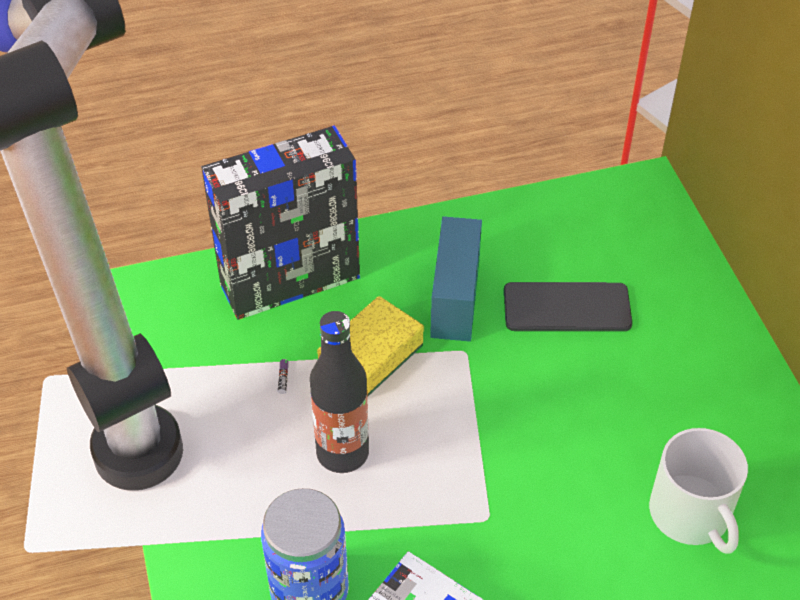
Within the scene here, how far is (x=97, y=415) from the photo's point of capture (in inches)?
52.94

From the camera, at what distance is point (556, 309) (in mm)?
1617

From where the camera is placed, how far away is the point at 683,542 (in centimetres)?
141.9

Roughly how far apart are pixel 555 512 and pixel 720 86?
0.554 metres

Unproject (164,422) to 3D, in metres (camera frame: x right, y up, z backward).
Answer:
(-0.263, -0.137, -1.477)

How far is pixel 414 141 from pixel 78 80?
0.794 meters

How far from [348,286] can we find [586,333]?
0.982 feet

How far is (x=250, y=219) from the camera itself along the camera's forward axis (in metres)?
1.498

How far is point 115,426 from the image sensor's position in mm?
1400

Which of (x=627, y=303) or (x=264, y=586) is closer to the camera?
(x=264, y=586)

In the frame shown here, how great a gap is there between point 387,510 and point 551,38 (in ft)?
6.293

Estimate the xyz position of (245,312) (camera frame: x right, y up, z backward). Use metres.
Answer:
(-0.188, -0.015, -1.612)

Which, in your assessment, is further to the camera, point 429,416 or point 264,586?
point 429,416

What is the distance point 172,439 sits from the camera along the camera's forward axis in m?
1.463

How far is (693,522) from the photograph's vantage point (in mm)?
1385

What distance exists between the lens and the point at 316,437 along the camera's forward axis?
4.755ft
